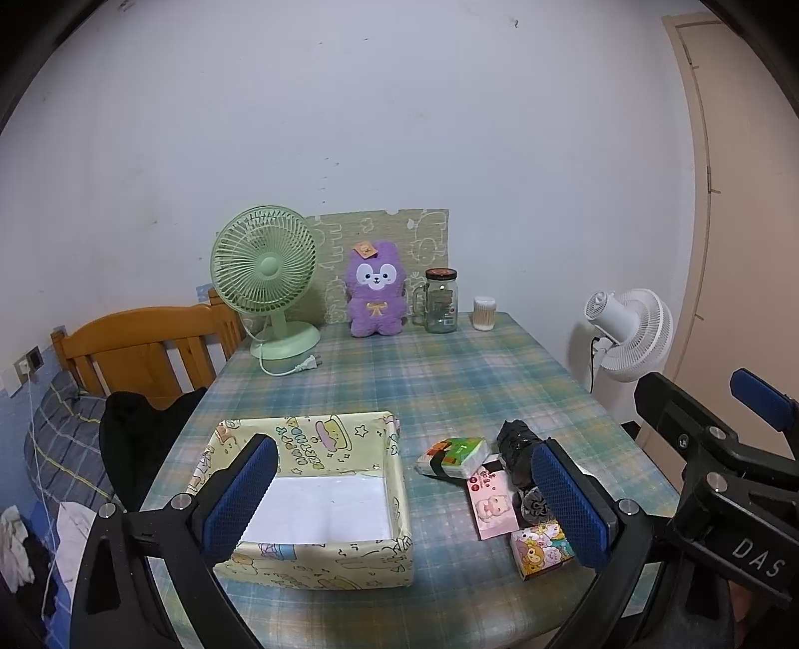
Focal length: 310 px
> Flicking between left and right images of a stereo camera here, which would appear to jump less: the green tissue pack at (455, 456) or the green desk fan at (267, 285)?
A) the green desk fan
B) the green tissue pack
A
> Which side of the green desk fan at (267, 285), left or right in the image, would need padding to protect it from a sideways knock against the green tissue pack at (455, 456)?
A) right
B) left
A
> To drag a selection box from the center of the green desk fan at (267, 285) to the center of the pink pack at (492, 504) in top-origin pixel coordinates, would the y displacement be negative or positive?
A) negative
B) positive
B
